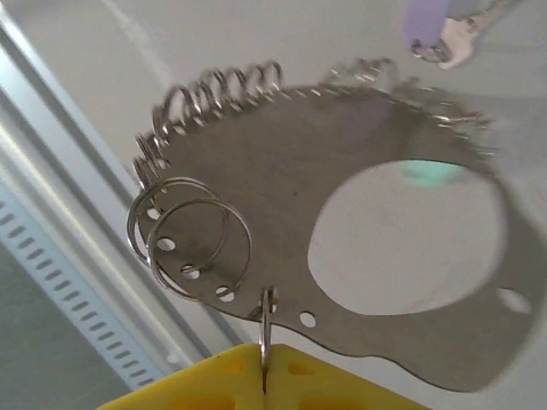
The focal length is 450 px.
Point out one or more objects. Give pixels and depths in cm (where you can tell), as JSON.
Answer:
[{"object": "key", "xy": [474, 25], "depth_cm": 24.0}, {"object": "keyring", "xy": [274, 160]}]

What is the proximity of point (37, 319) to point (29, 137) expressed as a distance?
15.9 centimetres

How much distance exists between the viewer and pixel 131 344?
363mm

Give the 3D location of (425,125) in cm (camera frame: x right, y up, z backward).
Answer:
(8.8, 4.6, -26.1)

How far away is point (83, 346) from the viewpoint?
0.371 m

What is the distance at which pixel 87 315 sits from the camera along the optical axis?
1.172 ft

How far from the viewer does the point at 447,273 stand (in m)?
0.300

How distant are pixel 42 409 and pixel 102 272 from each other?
17.9 cm

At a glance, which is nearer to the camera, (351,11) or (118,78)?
(351,11)

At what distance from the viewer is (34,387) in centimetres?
39.9

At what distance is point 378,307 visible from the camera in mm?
317

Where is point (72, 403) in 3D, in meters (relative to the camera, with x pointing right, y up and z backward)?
(-0.183, -0.181, -0.401)

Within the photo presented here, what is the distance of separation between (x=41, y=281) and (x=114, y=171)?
0.122m

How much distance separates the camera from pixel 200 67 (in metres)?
0.267

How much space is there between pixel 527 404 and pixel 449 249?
0.479 ft

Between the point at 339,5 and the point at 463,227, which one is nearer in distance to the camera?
the point at 339,5

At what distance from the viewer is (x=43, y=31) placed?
0.271 m

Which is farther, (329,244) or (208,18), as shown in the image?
(329,244)
